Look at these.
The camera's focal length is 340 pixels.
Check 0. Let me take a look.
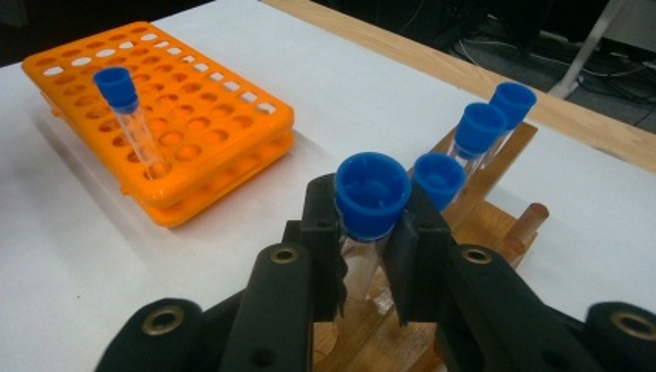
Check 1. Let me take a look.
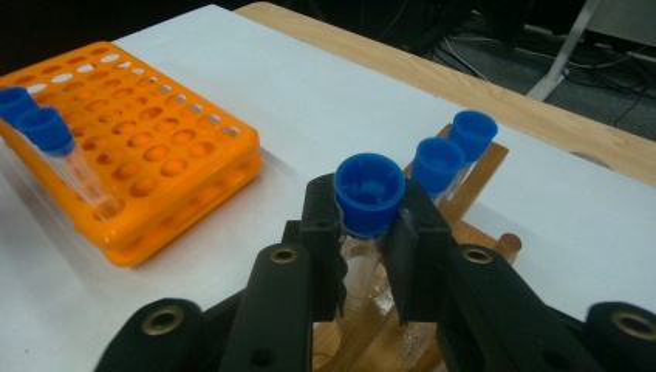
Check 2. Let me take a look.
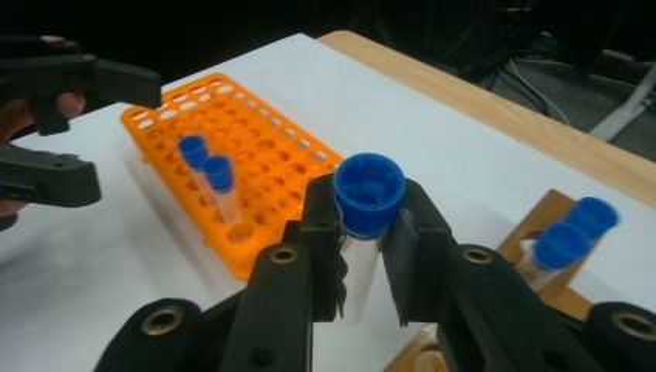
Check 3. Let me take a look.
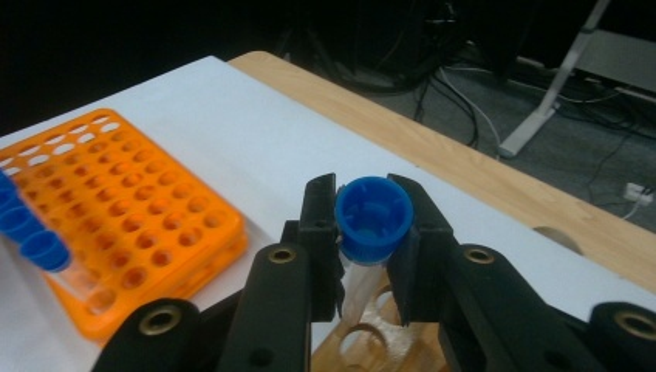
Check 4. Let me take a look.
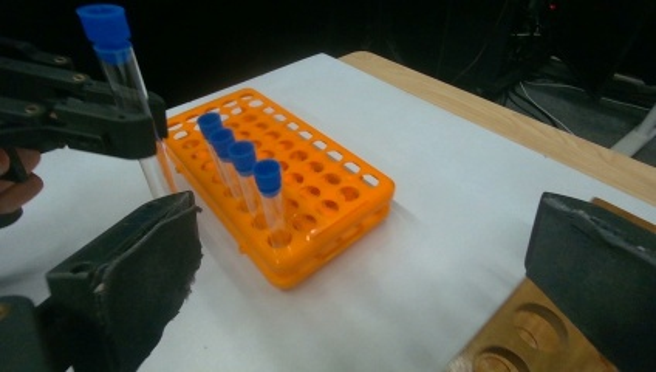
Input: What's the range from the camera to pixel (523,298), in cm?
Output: 16.1
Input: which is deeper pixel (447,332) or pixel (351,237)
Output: pixel (351,237)
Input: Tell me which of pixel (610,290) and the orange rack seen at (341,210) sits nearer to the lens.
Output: pixel (610,290)
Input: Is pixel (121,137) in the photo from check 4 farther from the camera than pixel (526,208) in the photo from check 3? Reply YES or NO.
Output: NO
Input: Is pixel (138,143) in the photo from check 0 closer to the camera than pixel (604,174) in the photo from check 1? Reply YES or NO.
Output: YES
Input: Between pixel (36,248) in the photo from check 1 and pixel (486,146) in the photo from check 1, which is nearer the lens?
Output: pixel (486,146) in the photo from check 1
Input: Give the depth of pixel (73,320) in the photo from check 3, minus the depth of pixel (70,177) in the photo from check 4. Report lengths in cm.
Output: -16.8
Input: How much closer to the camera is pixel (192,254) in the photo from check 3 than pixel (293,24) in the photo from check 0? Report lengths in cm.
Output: 23.2
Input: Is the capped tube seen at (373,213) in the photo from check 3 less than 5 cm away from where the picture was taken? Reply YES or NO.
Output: NO
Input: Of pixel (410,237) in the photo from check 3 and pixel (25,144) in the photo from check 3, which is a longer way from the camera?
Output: pixel (25,144) in the photo from check 3
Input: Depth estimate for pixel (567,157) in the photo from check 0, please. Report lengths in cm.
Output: 29.5
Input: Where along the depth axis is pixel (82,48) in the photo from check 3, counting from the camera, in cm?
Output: 89.1
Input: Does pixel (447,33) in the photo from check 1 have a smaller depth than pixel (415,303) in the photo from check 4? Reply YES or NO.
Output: NO
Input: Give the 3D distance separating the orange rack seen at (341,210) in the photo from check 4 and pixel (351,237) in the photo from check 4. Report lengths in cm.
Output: 3.3
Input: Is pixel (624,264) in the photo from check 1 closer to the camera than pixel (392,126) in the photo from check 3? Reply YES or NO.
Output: YES
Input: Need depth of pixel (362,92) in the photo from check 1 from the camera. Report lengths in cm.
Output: 36.2
